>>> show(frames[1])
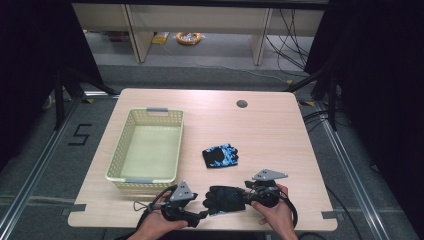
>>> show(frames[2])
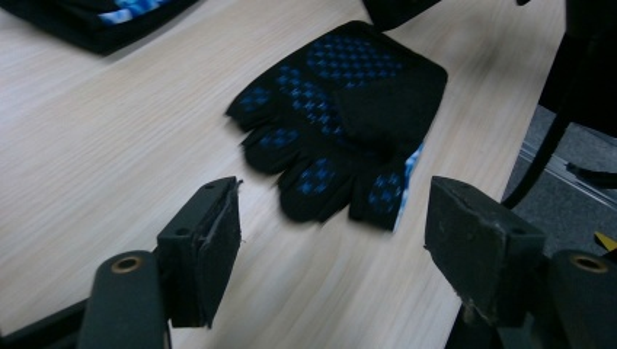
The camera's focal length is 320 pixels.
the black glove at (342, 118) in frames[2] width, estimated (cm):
9
